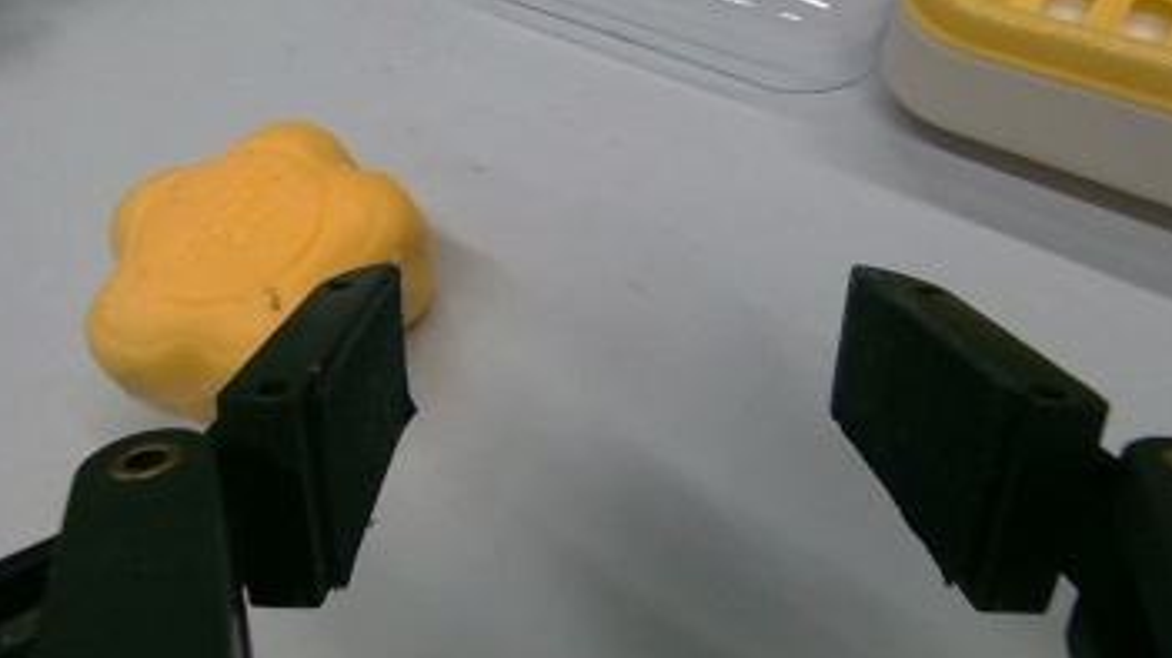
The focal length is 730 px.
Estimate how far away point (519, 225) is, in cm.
17.1
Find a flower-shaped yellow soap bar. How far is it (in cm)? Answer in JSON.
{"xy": [248, 225], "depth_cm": 13.3}
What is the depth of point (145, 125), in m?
0.212
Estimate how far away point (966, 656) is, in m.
0.111
